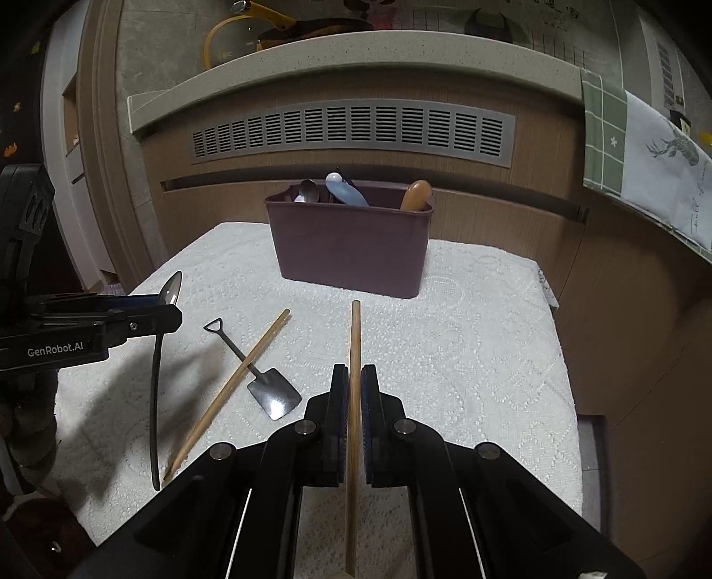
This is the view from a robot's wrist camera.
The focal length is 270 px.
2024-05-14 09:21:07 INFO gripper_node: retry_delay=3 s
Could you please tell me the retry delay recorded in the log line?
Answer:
The recorded retry delay is 3 s.
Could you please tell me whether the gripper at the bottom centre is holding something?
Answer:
Yes, it is.
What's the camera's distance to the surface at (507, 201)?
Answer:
approx. 34.1 centimeters
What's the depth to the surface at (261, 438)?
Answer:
approx. 17.8 centimeters
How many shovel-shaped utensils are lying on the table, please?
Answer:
There is one shovel-shaped utensil on the table.
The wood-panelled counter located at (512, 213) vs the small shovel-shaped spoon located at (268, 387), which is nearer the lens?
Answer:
the small shovel-shaped spoon
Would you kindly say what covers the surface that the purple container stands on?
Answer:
A white, textured tablecloth.
